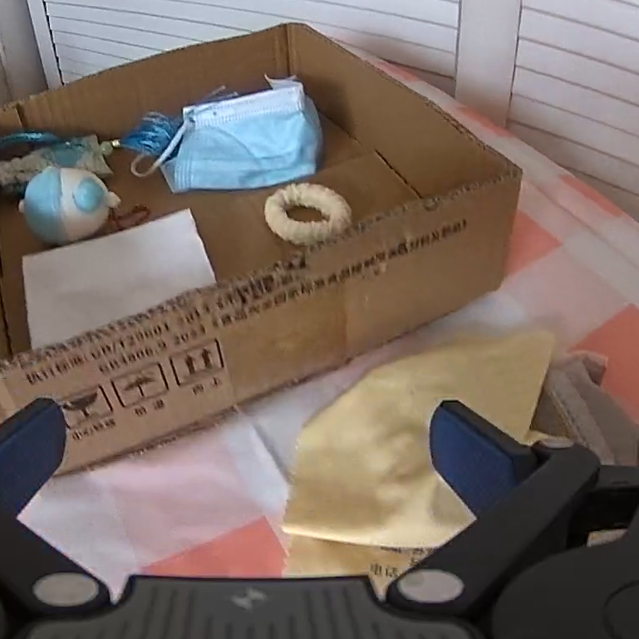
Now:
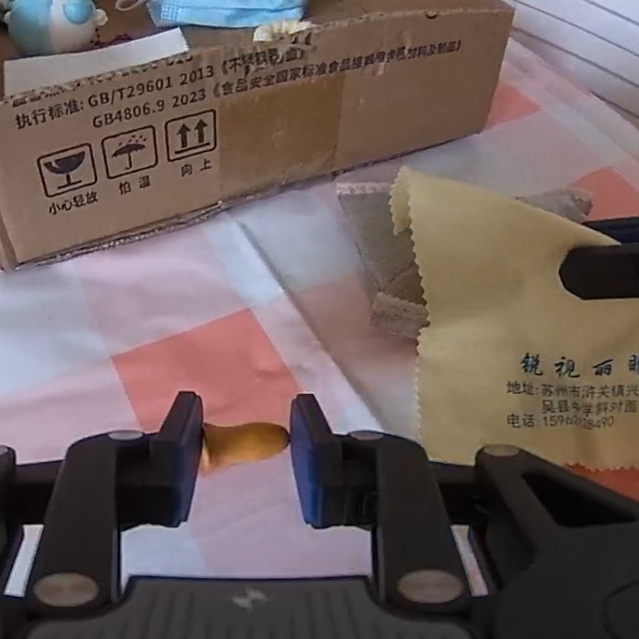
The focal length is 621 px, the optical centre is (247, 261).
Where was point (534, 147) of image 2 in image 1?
[555, 294]
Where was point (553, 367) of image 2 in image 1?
hidden
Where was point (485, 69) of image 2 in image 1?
[495, 234]
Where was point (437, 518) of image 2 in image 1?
on the gripper
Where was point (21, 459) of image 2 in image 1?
out of view
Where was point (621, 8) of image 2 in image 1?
out of view
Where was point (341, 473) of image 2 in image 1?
on the gripper
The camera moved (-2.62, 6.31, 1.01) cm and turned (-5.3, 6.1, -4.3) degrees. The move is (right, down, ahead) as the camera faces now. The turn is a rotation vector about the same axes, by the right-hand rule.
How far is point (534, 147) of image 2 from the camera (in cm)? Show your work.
Match in image 1: (555, 294)
Lens distortion: too large to triangulate
Depth by eye ≈ 31.1 cm
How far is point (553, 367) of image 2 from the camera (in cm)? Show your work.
Match in image 1: hidden, so can't triangulate
Depth by eye ≈ 18.6 cm
